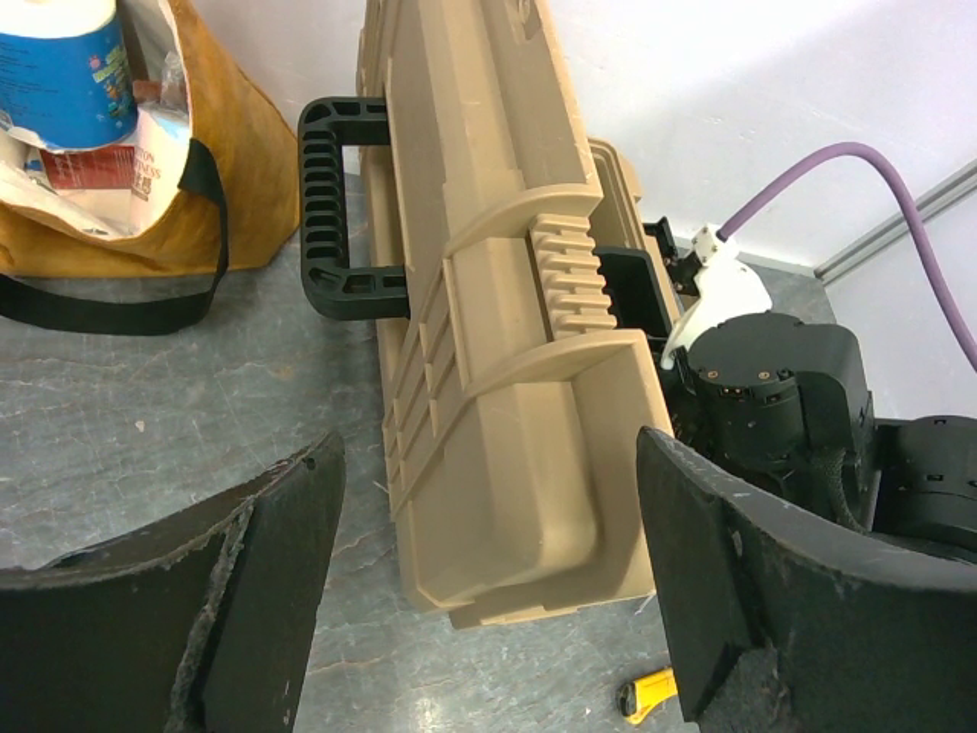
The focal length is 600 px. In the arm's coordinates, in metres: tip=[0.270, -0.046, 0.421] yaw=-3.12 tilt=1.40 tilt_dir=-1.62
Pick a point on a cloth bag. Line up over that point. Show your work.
Cloth bag: pixel (199, 240)
Where the gripper would land: (301, 626)
Offset right in the picture ≈ -0.126 m
Offset up in the picture ≈ 0.236 m
Picture right, in the arm's axes = (cos(yaw), sin(yaw)) = (cos(-3.12), sin(-3.12)) = (-1.000, -0.022)
Picture up, in the arm's axes = (-sin(yaw), cos(yaw)) = (0.022, -1.000)
Move = offset right × picture right + offset up × picture up = -0.126 × (-1.000, -0.022) + 0.236 × (0.022, -1.000) = (0.131, -0.233) m
New position = tip + move = (0.270, -0.046) + (0.131, -0.233) = (0.401, -0.279) m
Length of the move = √(0.131² + (-0.233)²) = 0.267 m
Lined up before moving (within 0.02 m)? 0.267 ≥ 0.02, so no
